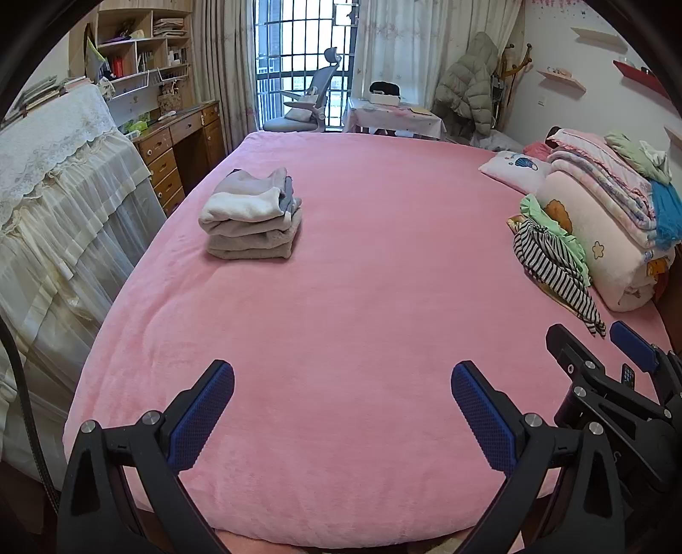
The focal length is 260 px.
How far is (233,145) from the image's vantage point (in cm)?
207.6

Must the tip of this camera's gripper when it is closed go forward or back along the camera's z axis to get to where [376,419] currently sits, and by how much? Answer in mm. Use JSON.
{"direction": "forward", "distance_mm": 207}

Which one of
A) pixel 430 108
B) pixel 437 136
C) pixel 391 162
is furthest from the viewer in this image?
pixel 430 108

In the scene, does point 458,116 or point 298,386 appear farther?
point 458,116

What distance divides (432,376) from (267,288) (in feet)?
1.094

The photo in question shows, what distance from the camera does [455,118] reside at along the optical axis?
5.849ft

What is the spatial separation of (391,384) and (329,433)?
0.121 metres

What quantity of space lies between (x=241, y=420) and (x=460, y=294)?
0.503 m

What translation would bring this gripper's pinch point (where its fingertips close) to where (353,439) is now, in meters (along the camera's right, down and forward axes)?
(0.019, 0.169, 0.186)

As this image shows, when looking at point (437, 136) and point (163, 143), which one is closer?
point (163, 143)

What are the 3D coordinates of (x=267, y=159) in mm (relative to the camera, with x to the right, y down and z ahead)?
(-329, -586, 1049)

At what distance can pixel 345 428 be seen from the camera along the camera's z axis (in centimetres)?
32.6

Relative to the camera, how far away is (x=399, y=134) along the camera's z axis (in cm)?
164.5

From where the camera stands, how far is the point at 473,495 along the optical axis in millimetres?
239

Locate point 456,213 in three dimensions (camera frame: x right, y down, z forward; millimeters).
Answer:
(397, -261, 809)

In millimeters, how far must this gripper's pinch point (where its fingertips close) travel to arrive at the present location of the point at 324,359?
281

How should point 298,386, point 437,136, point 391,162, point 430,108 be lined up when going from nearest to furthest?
1. point 298,386
2. point 391,162
3. point 437,136
4. point 430,108

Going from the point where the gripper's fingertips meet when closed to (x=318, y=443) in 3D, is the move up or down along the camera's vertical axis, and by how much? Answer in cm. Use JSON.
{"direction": "down", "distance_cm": 17.3}

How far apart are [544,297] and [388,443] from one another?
0.600 metres

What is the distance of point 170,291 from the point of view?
455mm

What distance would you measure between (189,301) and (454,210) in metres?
0.838

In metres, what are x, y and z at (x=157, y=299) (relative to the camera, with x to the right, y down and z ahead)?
(-0.367, 0.020, 0.434)

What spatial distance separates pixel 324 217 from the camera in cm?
70.8

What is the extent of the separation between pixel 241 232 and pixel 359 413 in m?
0.392

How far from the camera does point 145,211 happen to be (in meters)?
1.089

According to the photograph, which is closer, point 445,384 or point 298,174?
point 445,384

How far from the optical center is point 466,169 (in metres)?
1.127
